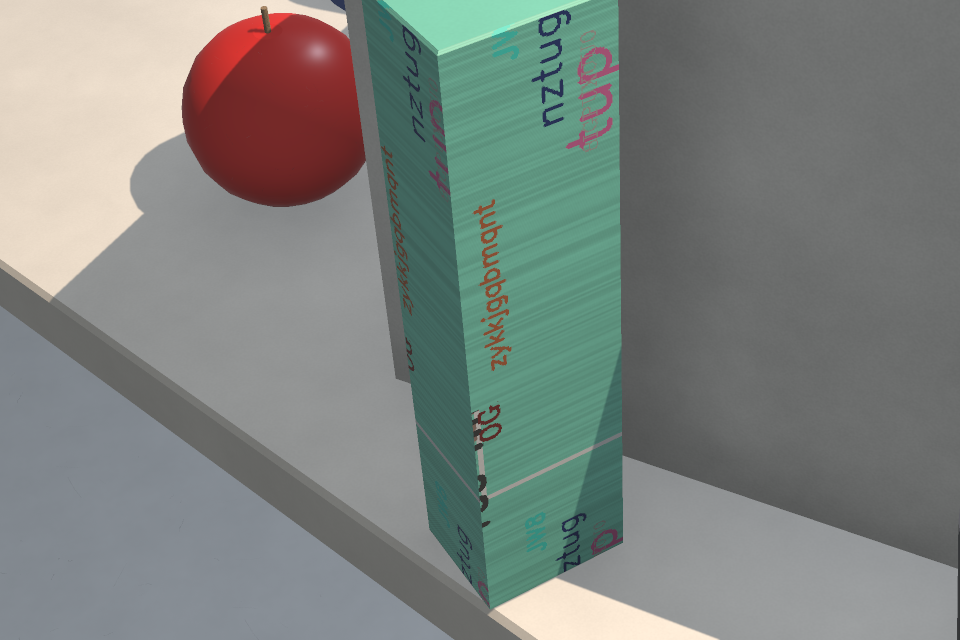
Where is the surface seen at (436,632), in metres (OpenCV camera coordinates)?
(-0.041, 0.293, 1.522)

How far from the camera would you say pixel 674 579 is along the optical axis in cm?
48.8

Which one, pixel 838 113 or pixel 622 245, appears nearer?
pixel 838 113

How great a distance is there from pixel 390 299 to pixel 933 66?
0.212 meters

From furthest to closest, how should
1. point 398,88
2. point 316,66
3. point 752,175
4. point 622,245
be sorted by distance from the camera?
point 316,66 → point 622,245 → point 752,175 → point 398,88

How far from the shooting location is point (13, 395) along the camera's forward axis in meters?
1.804

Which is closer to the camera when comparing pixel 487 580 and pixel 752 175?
pixel 752 175

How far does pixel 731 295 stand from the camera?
0.461m

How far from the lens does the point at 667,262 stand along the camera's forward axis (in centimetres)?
46.5

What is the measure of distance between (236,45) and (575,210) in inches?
9.41

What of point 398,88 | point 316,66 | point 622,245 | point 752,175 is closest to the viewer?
point 398,88

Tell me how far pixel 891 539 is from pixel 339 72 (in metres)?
0.262

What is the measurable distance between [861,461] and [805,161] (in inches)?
4.10

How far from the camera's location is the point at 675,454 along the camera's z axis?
0.515 meters

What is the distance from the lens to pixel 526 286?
412 millimetres

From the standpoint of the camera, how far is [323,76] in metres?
0.597

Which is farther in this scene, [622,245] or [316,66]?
[316,66]

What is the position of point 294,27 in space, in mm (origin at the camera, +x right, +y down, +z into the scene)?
(-69, -109, 608)

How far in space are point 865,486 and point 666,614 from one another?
2.77 inches

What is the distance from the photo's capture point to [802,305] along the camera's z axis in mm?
450

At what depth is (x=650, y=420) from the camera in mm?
510

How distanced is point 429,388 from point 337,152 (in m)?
0.178

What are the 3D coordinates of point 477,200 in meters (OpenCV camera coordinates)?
(-0.001, -0.028, 0.386)
